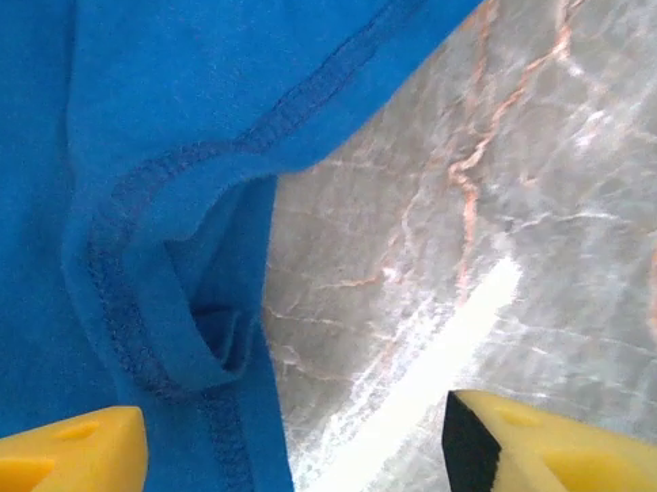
- Is the surface at (433, 332) farther from the camera than the surface at (105, 30), or is it the other way around?
- The surface at (433, 332).
- In three-dimensional space, how far apart are the surface at (569, 186) and the surface at (578, 487), in mm?
- 105 millimeters.
- Which would the camera see as farther away: the surface at (569, 186) or the surface at (221, 0)?
- The surface at (569, 186).
- Between the surface at (395, 183) and the surface at (221, 0), how far is it, in mm?
- 66 millimeters.
- Would you say the surface at (188, 141) or the surface at (578, 487) is farther from the camera?
- The surface at (188, 141).
- How far is the surface at (433, 332) away from the surface at (105, 30), in mm?
- 116 millimeters.
- What's the distance from my viewpoint to the surface at (395, 183), in mm?
- 147 millimeters.
